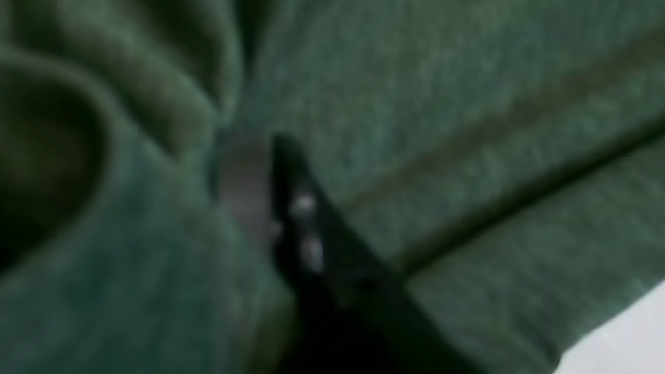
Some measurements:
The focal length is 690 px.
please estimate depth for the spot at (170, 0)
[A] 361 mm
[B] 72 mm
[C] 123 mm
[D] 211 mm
C
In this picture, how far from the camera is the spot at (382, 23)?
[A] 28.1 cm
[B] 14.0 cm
B
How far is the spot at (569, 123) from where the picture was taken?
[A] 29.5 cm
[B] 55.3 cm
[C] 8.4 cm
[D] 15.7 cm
D
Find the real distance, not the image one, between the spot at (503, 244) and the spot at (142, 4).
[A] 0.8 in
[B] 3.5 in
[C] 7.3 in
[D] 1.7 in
B
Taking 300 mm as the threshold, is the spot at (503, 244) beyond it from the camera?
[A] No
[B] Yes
A
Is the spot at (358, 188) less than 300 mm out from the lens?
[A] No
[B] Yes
B
